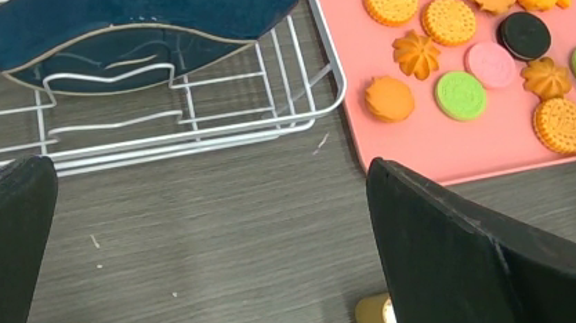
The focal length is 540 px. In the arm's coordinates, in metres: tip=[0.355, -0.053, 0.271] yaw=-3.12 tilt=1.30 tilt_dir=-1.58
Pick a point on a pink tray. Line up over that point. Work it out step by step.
Pink tray: pixel (452, 152)
Going straight down, the gripper lands at: (172, 277)
Error right in the image ≈ 0.224 m
Error up in the image ≈ 0.099 m
Image right, in the arm's axes = (cos(yaw), sin(yaw)) = (cos(-3.12), sin(-3.12)) = (-1.000, -0.022)
Image up, in the arm's axes = (-sin(yaw), cos(yaw)) = (0.022, -1.000)
Move = error right × image right + error up × image up = 0.224 × (-1.000, -0.022) + 0.099 × (0.022, -1.000) = (-0.222, -0.104) m
New position = tip + move = (0.355, -0.053) + (-0.222, -0.104) = (0.133, -0.157) m
Length of the move = √((-0.222)² + (-0.104)²) = 0.245 m
Lined up before the move (within 0.02 m)? 0.245 ≥ 0.02, so no
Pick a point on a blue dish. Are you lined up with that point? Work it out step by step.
Blue dish: pixel (125, 18)
Going straight down, the gripper lands at: (172, 277)
Error right in the image ≈ -0.035 m
Error up in the image ≈ 0.122 m
Image right, in the arm's axes = (cos(yaw), sin(yaw)) = (cos(-3.12), sin(-3.12)) = (-1.000, -0.022)
Image up, in the arm's axes = (-sin(yaw), cos(yaw)) = (0.022, -1.000)
Move = error right × image right + error up × image up = -0.035 × (-1.000, -0.022) + 0.122 × (0.022, -1.000) = (0.038, -0.121) m
New position = tip + move = (0.355, -0.053) + (0.038, -0.121) = (0.393, -0.174) m
Length of the move = √(0.038² + (-0.121)²) = 0.127 m
Lined up (within 0.02 m)? 0.127 ≥ 0.02, so no
